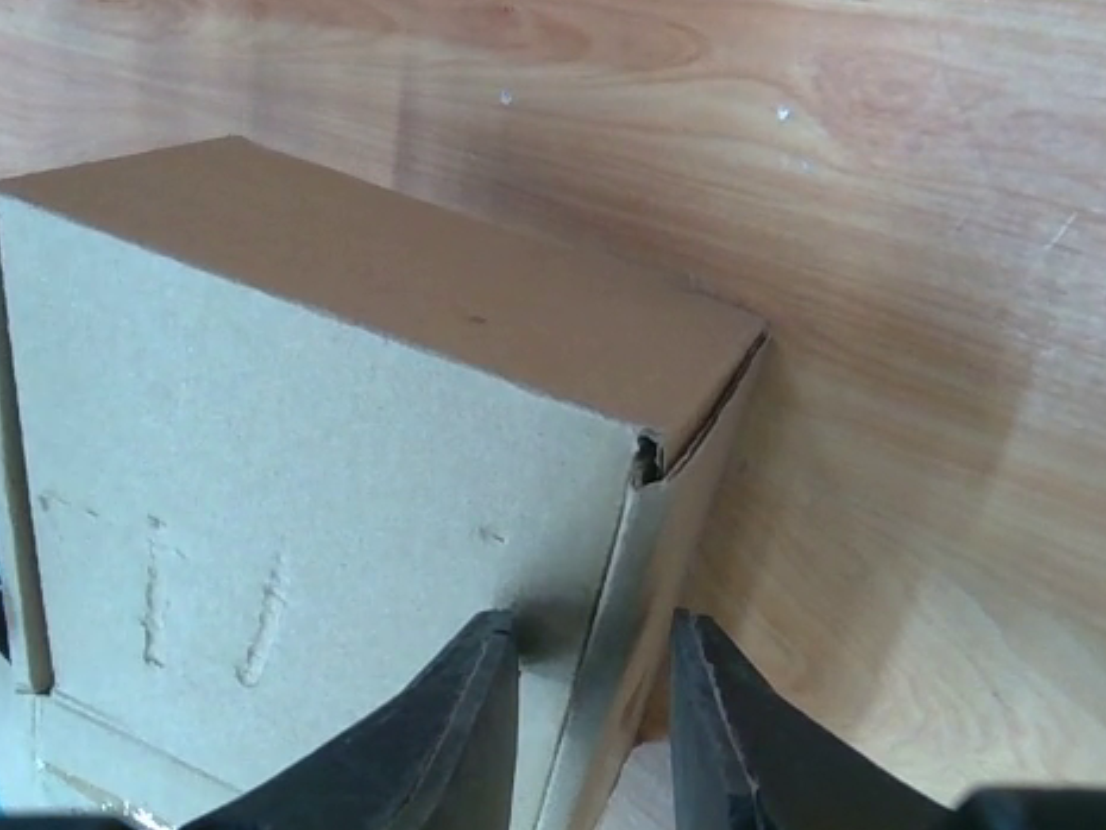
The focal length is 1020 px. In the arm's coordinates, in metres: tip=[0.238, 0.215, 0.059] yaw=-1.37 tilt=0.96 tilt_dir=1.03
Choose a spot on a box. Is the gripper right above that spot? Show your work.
Box: pixel (362, 415)
Going straight down, the gripper lands at: (769, 552)
Offset right in the picture ≈ -0.018 m
Offset up in the picture ≈ 0.032 m
Picture right, in the arm's axes = (cos(yaw), sin(yaw)) = (cos(-1.37), sin(-1.37)) = (0.199, -0.980)
Picture up, in the arm's axes = (-sin(yaw), cos(yaw)) = (0.980, 0.199)
Move = offset right · picture right + offset up · picture up = -0.018 · (0.199, -0.980) + 0.032 · (0.980, 0.199) = (0.028, 0.024) m
New position = tip + move = (0.238, 0.215) + (0.028, 0.024) = (0.266, 0.239) m
Length of the move = √(0.028² + 0.024²) = 0.037 m
Lined up (within 0.02 m)? 0.037 ≥ 0.02, so no
